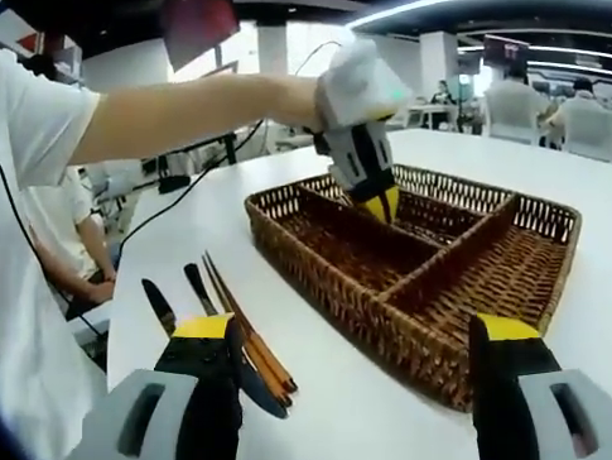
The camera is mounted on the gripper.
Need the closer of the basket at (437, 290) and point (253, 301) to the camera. basket at (437, 290)
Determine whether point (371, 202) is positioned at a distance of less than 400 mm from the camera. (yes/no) Yes.
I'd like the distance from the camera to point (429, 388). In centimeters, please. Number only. 13.4
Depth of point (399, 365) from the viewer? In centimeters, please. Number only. 15.2
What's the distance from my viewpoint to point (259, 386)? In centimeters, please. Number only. 16.0
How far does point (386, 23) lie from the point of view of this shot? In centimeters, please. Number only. 404.5
